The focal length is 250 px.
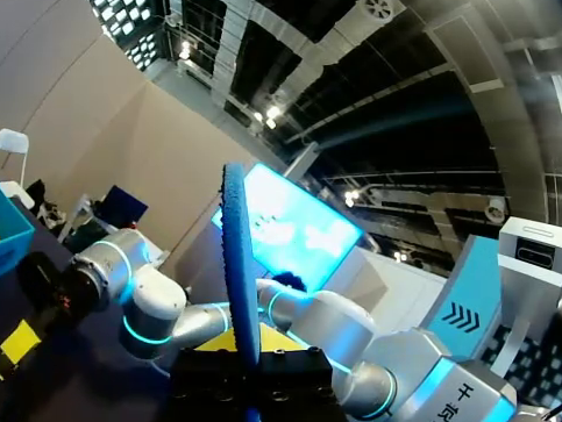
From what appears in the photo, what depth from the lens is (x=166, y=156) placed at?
2139 millimetres

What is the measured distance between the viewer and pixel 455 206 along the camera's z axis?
216.13 inches

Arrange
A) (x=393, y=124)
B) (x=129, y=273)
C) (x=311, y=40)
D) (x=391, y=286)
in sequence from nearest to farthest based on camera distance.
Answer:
(x=129, y=273), (x=391, y=286), (x=311, y=40), (x=393, y=124)

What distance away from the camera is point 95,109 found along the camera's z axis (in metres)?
1.779

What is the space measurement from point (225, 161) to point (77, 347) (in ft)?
6.644

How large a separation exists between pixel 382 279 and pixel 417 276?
19.07 inches

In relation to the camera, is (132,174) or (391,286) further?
(391,286)

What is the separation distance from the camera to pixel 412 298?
98.57 inches

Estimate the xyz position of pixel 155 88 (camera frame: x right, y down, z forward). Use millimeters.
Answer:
(-1279, -1329, 2129)

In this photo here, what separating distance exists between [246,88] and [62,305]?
308.96 inches

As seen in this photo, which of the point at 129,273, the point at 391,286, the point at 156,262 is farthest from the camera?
the point at 391,286

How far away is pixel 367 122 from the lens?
5554mm

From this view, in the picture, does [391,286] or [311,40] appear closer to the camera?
[391,286]

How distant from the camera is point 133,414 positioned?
0.360m

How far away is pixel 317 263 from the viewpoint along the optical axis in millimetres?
1726

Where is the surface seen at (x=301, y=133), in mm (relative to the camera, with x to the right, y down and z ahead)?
(703, -2505, 7642)

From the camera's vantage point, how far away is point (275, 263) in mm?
1809

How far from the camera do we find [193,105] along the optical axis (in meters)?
7.454

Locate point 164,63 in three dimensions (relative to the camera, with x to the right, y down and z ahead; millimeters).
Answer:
(-3867, -5304, 6797)

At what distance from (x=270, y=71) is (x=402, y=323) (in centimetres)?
623.9

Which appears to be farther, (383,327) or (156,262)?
(383,327)

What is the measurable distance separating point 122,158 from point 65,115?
2.599ft

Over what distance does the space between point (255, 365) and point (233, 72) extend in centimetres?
733.4
